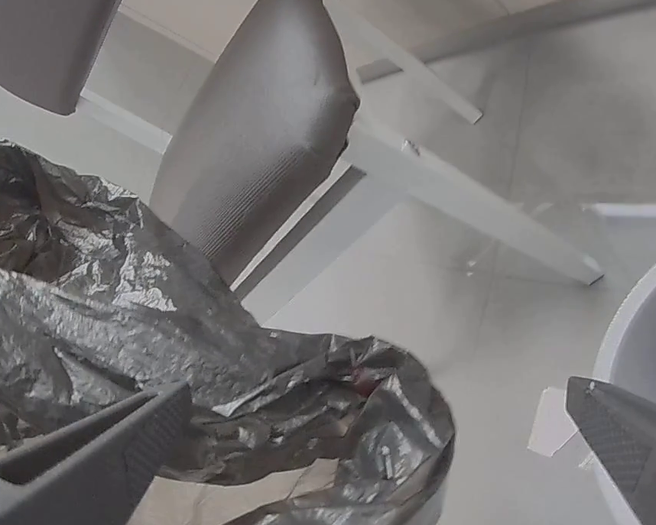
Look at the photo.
What is the distance between the camera and pixel (383, 100) in m? Tell me briefly.
The depth is 0.927 metres.
How far away does pixel (446, 375) sit from the point where this was shot in m? Tell me briefly.
That's 0.604 metres.
Please determine how far apart pixel (249, 225) and pixel (383, 100) are. (Unit: m) Tell me briefly.
Around 0.811 metres.
